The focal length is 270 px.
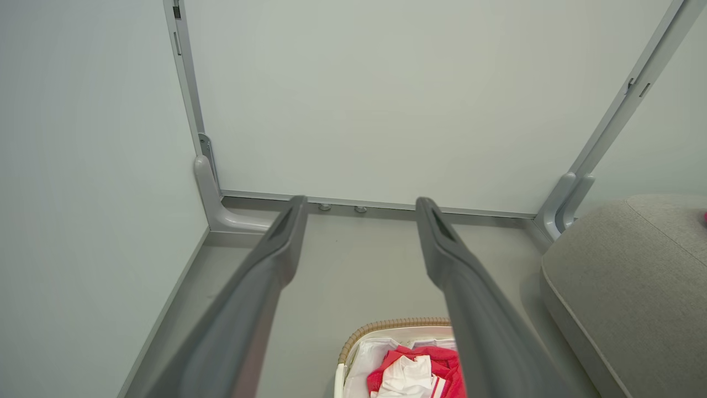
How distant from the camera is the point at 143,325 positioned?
1.270ft

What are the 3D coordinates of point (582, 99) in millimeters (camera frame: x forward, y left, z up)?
(622, -537, 211)

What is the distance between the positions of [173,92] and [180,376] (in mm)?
490

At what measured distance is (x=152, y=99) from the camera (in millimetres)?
370

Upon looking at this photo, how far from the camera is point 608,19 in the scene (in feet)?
1.706

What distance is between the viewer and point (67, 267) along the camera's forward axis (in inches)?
10.07

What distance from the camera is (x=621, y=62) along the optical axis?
1.886ft

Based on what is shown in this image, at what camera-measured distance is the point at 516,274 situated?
2.376 feet

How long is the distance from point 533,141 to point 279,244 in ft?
2.550

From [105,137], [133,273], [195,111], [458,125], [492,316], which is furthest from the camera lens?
[458,125]

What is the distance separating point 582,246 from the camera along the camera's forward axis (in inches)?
19.85

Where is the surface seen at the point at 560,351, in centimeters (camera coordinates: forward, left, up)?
(55.6, -43.8, -35.3)

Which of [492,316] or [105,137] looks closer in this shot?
[492,316]

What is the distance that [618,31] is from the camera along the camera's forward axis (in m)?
0.536

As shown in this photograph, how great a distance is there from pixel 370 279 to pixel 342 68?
482mm

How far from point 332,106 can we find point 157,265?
44.3 centimetres

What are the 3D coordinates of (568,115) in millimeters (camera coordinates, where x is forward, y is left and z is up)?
(644, -517, 176)

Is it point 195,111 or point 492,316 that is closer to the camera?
point 492,316

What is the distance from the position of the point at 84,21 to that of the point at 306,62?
1.154ft

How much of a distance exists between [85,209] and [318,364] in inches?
16.87

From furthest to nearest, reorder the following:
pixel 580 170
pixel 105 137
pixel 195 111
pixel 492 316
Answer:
1. pixel 580 170
2. pixel 195 111
3. pixel 105 137
4. pixel 492 316

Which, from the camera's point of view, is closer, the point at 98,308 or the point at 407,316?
the point at 98,308

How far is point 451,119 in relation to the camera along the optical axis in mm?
632
